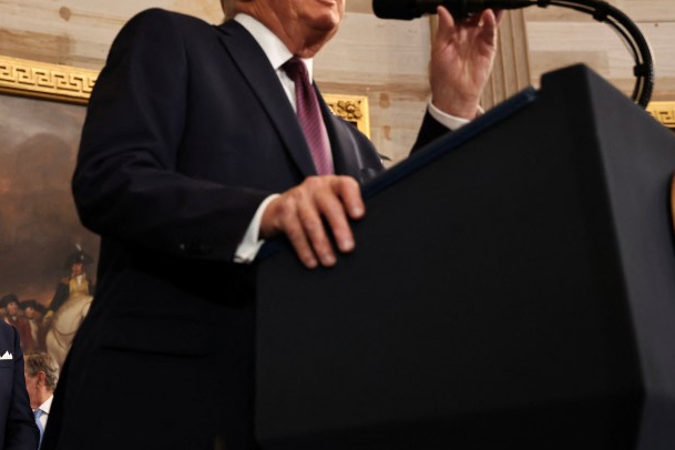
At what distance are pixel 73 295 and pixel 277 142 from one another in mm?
4196

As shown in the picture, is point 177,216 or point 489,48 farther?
point 489,48

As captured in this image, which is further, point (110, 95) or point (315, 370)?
point (110, 95)

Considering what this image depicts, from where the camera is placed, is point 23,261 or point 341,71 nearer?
point 23,261

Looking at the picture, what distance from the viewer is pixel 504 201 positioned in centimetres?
142

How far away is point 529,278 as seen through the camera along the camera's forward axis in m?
1.38

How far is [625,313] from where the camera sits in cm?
129

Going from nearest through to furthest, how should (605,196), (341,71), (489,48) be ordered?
(605,196), (489,48), (341,71)

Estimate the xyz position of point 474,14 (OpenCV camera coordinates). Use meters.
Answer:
(0.25, -0.38, 2.18)

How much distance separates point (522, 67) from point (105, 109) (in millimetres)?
5622

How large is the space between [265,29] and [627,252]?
1.10m

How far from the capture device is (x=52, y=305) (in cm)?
590

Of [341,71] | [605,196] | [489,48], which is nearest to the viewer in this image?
[605,196]

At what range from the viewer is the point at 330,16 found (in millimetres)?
2255

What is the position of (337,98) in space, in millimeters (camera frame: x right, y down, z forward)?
(0, -727, 6934)

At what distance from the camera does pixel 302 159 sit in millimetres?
1947

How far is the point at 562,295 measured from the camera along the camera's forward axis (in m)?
1.35

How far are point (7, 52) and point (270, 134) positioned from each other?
4.56 metres

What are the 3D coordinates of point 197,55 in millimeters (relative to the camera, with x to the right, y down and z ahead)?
(-233, -282, 2010)

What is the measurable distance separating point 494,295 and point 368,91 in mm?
5818

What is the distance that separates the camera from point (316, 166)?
197 centimetres

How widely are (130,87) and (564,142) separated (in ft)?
2.59

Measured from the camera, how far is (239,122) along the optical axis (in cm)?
196
